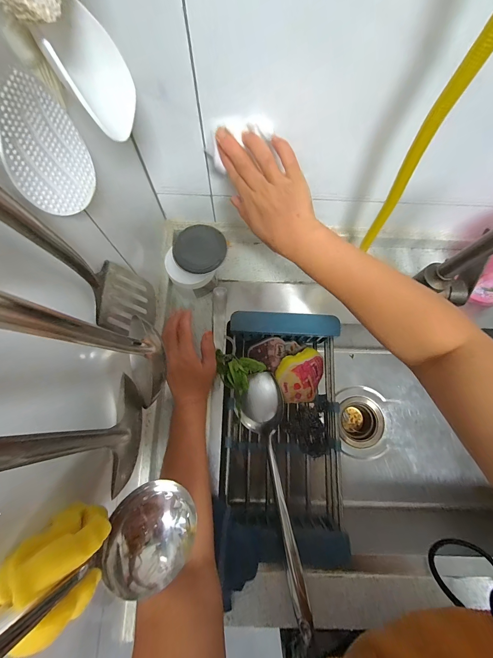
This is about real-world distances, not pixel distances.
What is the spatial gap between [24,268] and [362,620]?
582 millimetres

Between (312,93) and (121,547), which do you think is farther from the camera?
(312,93)

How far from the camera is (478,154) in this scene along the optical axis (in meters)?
0.488

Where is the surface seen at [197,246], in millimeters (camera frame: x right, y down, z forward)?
(-74, -124, 424)

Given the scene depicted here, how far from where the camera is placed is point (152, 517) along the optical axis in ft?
0.890

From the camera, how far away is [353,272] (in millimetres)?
316

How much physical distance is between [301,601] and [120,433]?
348mm

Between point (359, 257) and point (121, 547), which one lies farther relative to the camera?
point (359, 257)

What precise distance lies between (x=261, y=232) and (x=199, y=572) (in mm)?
372

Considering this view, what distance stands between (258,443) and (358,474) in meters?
0.262

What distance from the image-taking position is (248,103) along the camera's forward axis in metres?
0.305

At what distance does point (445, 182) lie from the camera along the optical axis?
55.6cm

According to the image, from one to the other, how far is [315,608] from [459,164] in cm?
76.4

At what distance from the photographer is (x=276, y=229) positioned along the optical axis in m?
0.349

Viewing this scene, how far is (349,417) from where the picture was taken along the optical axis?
0.693m

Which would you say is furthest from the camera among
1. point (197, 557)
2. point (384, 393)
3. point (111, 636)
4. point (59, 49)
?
point (384, 393)

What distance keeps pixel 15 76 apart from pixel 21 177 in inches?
1.94

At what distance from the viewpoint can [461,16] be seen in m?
0.232

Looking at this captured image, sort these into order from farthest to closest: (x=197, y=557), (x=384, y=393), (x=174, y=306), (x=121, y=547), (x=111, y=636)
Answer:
(x=384, y=393), (x=174, y=306), (x=111, y=636), (x=197, y=557), (x=121, y=547)

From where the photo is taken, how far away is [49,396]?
0.734 feet

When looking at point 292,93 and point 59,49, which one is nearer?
point 59,49

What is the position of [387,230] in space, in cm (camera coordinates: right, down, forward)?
(25.1, -17.5, 50.5)

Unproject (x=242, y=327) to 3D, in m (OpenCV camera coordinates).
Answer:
(-0.008, -0.003, 0.505)
